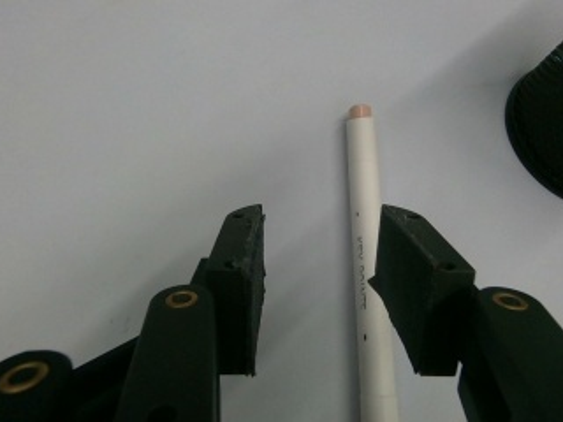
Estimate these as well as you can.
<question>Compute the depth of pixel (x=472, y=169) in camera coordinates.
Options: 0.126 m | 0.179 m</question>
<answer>0.179 m</answer>
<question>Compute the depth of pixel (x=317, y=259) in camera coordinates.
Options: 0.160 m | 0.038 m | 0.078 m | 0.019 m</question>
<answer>0.160 m</answer>
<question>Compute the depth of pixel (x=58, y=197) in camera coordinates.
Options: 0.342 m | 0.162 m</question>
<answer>0.162 m</answer>
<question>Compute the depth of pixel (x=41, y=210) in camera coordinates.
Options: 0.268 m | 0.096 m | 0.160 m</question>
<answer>0.160 m</answer>
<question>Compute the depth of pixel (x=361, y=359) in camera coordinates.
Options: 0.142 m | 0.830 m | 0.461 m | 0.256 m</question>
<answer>0.142 m</answer>
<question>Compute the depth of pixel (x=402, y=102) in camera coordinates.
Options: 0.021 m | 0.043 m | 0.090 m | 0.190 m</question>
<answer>0.190 m</answer>
